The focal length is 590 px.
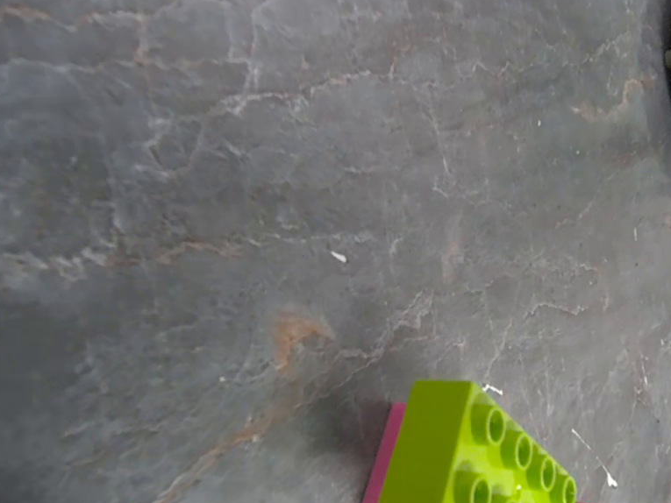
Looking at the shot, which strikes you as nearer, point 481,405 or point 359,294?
point 481,405

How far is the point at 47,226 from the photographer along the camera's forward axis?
0.116 metres

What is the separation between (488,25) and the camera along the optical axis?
0.239 metres

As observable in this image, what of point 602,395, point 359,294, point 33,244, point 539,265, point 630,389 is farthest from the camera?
point 630,389

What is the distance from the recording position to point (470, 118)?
223mm

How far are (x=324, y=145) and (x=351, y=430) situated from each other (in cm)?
7.4

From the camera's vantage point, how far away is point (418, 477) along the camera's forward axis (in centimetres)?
13.6

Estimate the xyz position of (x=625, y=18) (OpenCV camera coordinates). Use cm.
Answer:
(20.2, -15.1, 38.1)

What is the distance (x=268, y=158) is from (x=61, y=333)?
60 millimetres

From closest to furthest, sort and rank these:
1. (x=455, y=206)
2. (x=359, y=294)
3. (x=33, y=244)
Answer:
(x=33, y=244), (x=359, y=294), (x=455, y=206)

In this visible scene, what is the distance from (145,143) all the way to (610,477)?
285 mm

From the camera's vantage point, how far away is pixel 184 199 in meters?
0.136

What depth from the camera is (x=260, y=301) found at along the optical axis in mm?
147

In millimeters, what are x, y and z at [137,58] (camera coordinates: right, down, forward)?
(-39, -37, 131)

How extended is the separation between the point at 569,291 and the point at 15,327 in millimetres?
236

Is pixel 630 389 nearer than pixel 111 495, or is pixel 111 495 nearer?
pixel 111 495

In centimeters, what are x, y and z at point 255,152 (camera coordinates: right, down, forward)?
(-1.8, -2.3, 15.0)

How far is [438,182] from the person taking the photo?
0.204m

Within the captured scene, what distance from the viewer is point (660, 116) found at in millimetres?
422

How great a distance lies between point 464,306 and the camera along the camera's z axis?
0.208 m

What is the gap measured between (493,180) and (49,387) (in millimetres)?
171

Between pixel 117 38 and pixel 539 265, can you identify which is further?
pixel 539 265

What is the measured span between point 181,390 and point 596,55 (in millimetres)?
307
